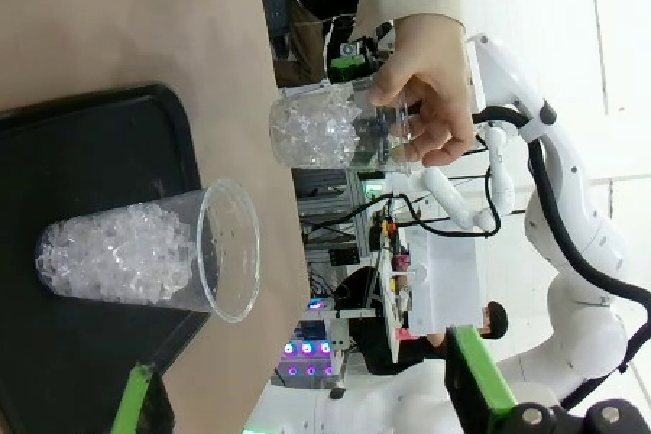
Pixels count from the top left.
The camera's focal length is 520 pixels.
Find the true width of the ice near (x=132, y=253). I need it in cm. Number only. Answer: 6.1
Give the 3D distance separating the ice near (x=132, y=253) and the cup near (x=183, y=250). I need it in cm. Number only. Answer: 3.9
